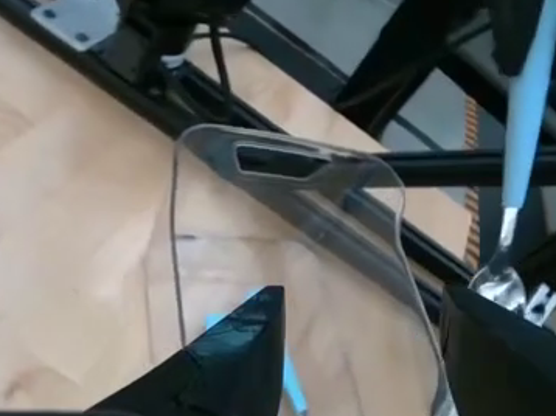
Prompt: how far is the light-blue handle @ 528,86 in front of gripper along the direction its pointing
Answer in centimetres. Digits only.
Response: 10.6

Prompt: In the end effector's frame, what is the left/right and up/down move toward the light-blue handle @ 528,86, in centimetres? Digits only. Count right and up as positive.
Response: 7.5, 4.0

